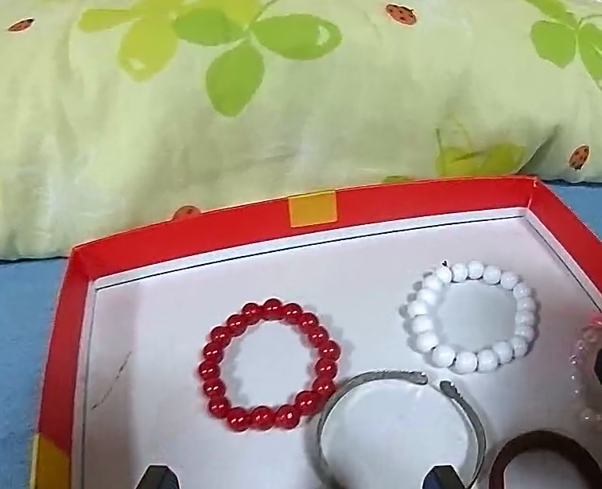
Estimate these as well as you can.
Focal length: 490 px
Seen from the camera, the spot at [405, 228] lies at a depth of 26.7 centimeters.
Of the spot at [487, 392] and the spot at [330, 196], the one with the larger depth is the spot at [330, 196].
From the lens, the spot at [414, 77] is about 25.8 centimeters away.
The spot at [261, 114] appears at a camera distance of 25.8 centimeters.
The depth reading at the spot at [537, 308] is 22.1 centimeters.
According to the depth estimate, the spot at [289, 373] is 19.5 centimeters from the camera.
